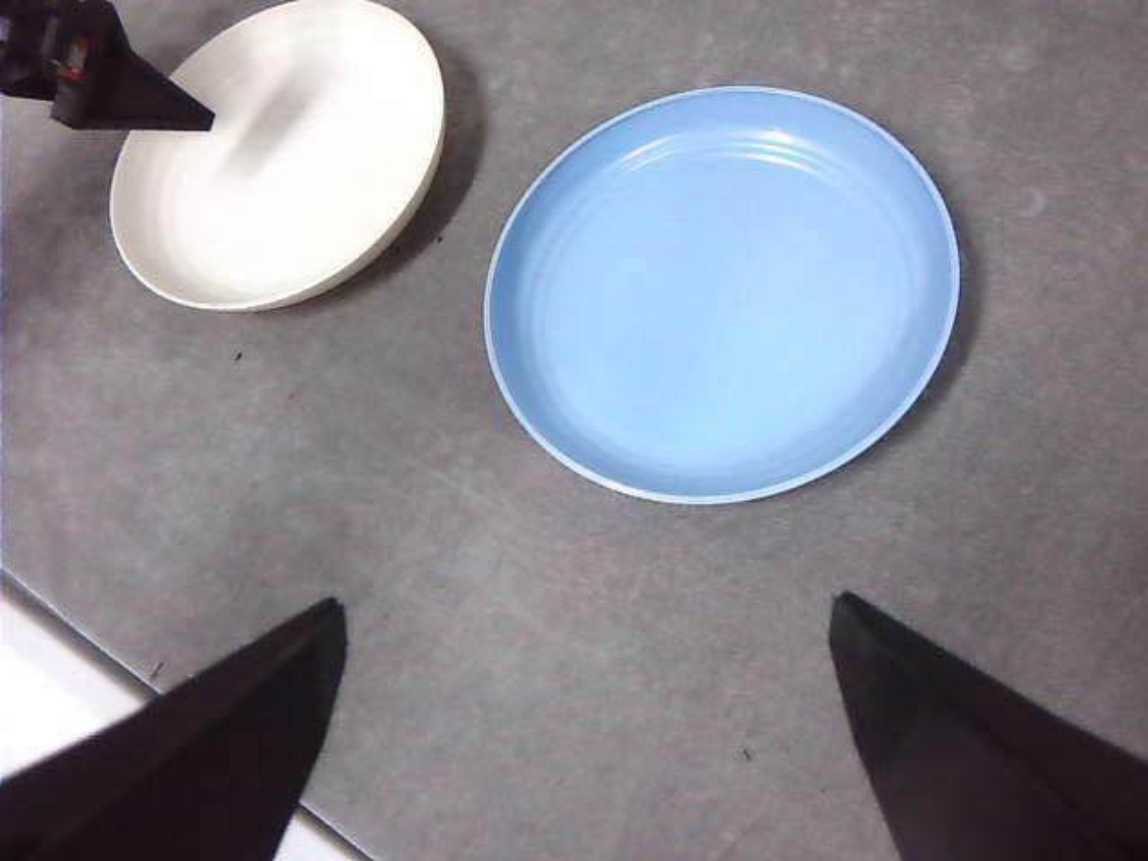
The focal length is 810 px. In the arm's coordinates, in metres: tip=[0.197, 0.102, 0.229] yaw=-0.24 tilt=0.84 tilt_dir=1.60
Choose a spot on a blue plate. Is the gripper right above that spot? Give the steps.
Blue plate: pixel (721, 293)
Spot straight below the gripper: (744, 729)
Gap right in the image ≈ 0.006 m, ignoring height (the point only appears left of the landing spot because of the viewpoint)
Gap up in the image ≈ 0.184 m
Image right, in the arm's axes = (cos(yaw), sin(yaw)) = (cos(-0.24), sin(-0.24)) = (0.971, -0.238)
Image up, in the arm's axes = (-sin(yaw), cos(yaw)) = (0.238, 0.971)
Move = gap right × image right + gap up × image up = 0.006 × (0.971, -0.238) + 0.184 × (0.238, 0.971) = (0.050, 0.177) m
Target = tip + move = (0.197, 0.102) + (0.050, 0.177) = (0.247, 0.279) m
Length of the move = √(0.050² + 0.177²) = 0.184 m
Lined up (within 0.02 m)? 0.184 ≥ 0.02, so no
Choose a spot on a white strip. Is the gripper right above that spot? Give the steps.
White strip: pixel (56, 671)
Spot straight below the gripper: (744, 729)
Gap right in the image ≈ -0.317 m
Gap up in the image ≈ 0.028 m
Image right, in the arm's axes = (cos(yaw), sin(yaw)) = (cos(-0.24), sin(-0.24)) = (0.971, -0.238)
Image up, in the arm's axes = (-sin(yaw), cos(yaw)) = (0.238, 0.971)
Move = gap right × image right + gap up × image up = -0.317 × (0.971, -0.238) + 0.028 × (0.238, 0.971) = (-0.301, 0.103) m
Target = tip + move = (0.197, 0.102) + (-0.301, 0.103) = (-0.104, 0.205) m
Length of the move = √((-0.301)² + 0.103²) = 0.318 m
Lined up (within 0.02 m)? 0.318 ≥ 0.02, so no
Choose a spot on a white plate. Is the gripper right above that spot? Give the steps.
White plate: pixel (287, 151)
Spot straight below the gripper: (744, 729)
Gap right in the image ≈ -0.227 m
Gap up in the image ≈ 0.305 m
Image right, in the arm's axes = (cos(yaw), sin(yaw)) = (cos(-0.24), sin(-0.24)) = (0.971, -0.238)
Image up, in the arm's axes = (-sin(yaw), cos(yaw)) = (0.238, 0.971)
Move = gap right × image right + gap up × image up = -0.227 × (0.971, -0.238) + 0.305 × (0.238, 0.971) = (-0.148, 0.350) m
Target = tip + move = (0.197, 0.102) + (-0.148, 0.350) = (0.049, 0.452) m
Length of the move = √((-0.148)² + 0.350²) = 0.380 m
Lined up (within 0.02 m)? 0.380 ≥ 0.02, so no
